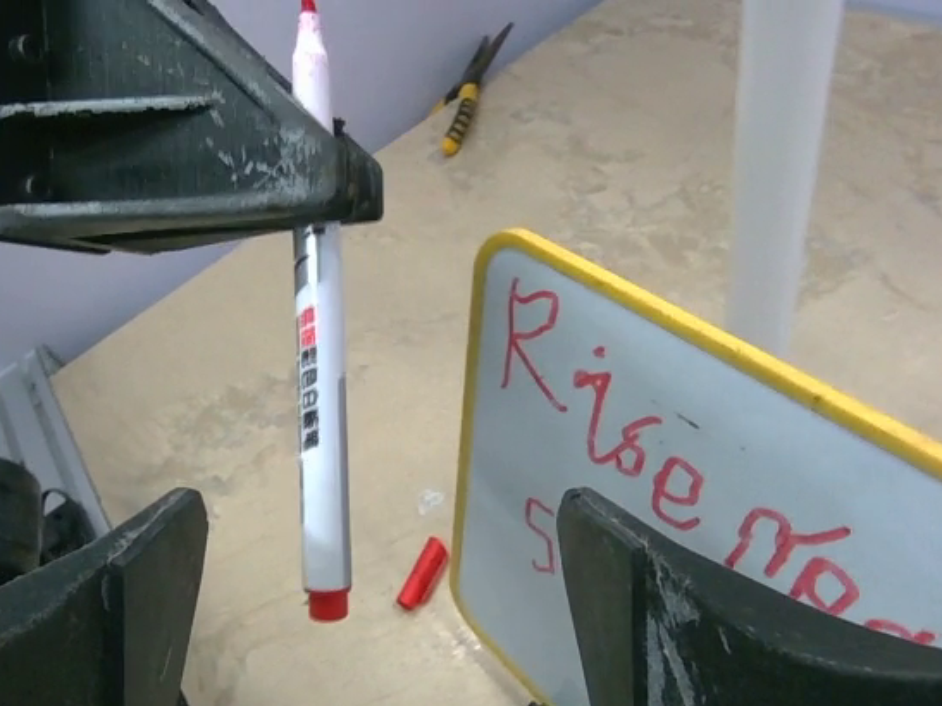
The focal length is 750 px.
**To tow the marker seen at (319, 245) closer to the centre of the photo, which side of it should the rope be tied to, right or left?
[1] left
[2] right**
[2] right

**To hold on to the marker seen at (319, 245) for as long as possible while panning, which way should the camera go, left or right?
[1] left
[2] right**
[1] left

